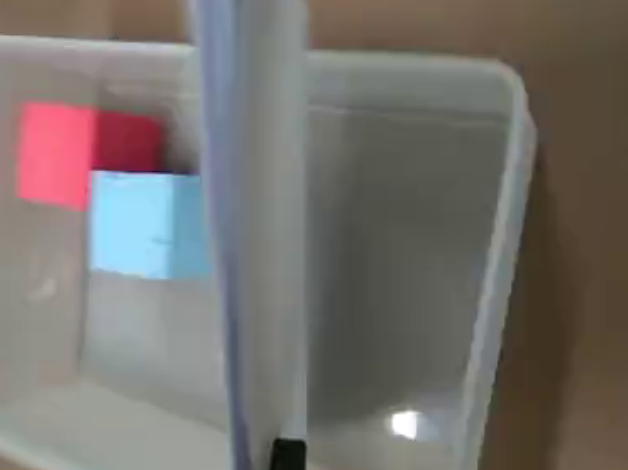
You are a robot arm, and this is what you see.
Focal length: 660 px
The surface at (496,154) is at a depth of 0.35 m.
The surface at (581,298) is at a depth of 0.33 m.
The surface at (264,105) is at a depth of 0.11 m.
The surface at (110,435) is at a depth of 0.41 m.
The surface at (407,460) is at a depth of 0.37 m.
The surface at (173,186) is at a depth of 0.37 m.
